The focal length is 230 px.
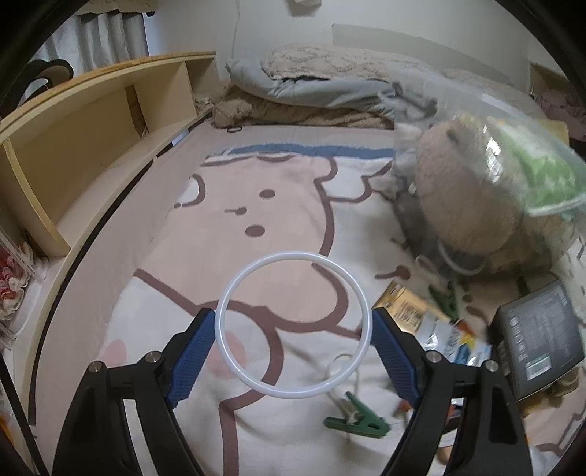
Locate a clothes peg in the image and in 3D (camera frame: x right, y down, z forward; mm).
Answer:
(357, 421), at (51, 129, 129)

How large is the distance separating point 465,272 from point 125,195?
2.052 feet

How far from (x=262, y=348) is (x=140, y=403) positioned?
142 millimetres

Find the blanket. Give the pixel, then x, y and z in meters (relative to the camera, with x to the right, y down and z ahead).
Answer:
(256,205), at (-0.049, -0.066, 0.319)

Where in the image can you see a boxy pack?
(542,337)

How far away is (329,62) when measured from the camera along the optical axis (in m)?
0.508

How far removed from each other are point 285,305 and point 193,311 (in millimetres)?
89

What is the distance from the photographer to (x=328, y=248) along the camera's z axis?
26.6 cm

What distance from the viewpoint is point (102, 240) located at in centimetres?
29.3

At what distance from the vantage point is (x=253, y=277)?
231 millimetres

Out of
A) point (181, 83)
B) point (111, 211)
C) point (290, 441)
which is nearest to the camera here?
point (290, 441)

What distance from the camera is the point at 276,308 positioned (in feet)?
0.684

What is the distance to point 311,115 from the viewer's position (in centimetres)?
59.1

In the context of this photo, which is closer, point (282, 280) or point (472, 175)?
point (472, 175)

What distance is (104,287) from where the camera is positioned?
22.7 cm

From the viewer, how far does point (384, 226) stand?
28.5cm

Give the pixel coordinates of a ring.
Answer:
(293,325)

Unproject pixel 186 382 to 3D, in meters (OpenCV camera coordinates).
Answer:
(-0.041, 0.051, 0.070)

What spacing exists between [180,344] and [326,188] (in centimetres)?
31.0

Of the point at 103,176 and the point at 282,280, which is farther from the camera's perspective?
the point at 103,176

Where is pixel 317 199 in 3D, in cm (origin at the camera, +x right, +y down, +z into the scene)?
(3.9, -7.7, 32.6)
